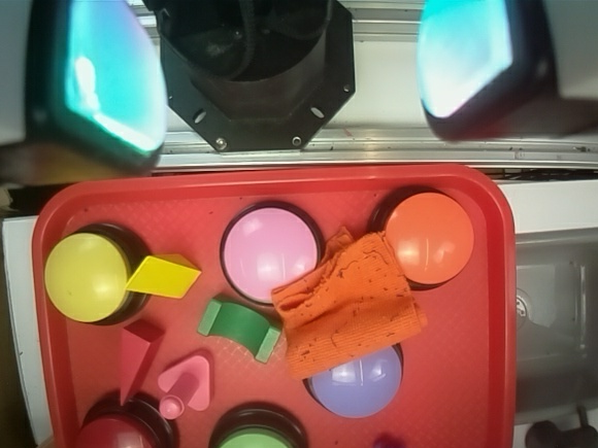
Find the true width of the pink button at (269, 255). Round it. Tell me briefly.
3 inches, roughly.
